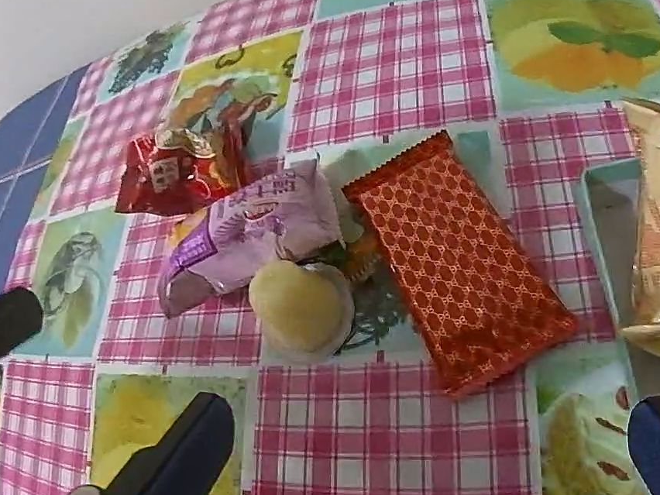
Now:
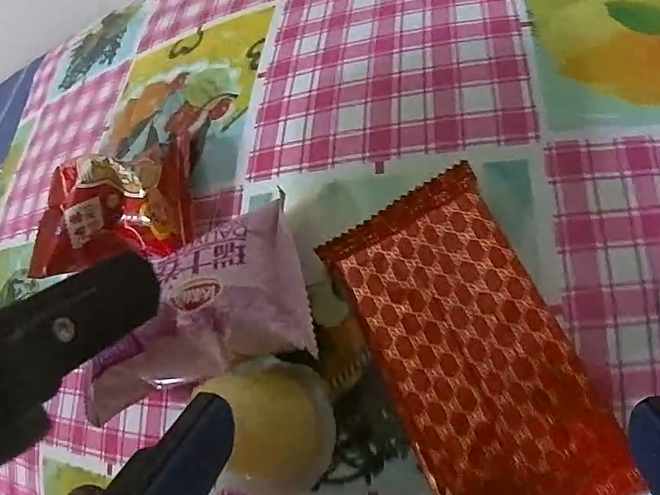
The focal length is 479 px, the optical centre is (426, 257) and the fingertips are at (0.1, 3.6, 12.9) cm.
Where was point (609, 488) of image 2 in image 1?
[548, 333]
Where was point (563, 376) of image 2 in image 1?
[511, 258]
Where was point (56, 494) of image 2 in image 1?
[107, 410]
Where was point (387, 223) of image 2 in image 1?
[391, 169]
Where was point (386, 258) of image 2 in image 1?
[391, 189]
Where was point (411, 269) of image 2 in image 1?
[408, 195]
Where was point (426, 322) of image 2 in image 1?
[418, 227]
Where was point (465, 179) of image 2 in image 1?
[444, 142]
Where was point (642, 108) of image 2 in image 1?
[569, 93]
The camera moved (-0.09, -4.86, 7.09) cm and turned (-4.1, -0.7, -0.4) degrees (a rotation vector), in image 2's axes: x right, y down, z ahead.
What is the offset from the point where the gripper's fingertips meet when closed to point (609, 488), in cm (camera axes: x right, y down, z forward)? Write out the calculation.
In image 1: (548, 333)
Lens distortion: too large to triangulate
Depth by eye: about 11.7 cm
Right of the camera: about 5.2 cm
Down from the camera: about 6.6 cm
Offset = (right, down, depth) - fingertips = (5.2, 6.6, 11.7) - (0.1, 3.6, 12.9) = (5.1, 3.0, -1.2) cm
Is that point where the fingertips would close? no
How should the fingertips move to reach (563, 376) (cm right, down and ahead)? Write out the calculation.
In image 1: (511, 258)
Lens distortion: small
With the camera's turn undone = (511, 258) rotated by (4.1, 0.7, 0.4) degrees = (517, 224)
Disparity in y = 224 - 376 = -152 px
Pixels from centre = 224 - 257 = -33 px
Depth = (focal length * move down - pixels from centre * move ahead) / disparity = (479 * (-4.86) - (-33) * 7.09) / (-152) = (-2327.94 - (-233.97)) / (-152) = -2093.97 / (-152) = 13.8 cm
Right of the camera: about 4.2 cm
Down from the camera: about 3.6 cm
Offset = (right, down, depth) - fingertips = (4.2, 3.6, 13.8) - (0.1, 3.6, 12.9) = (4.1, 0.0, 0.9) cm
Is that point where the fingertips would close? maybe
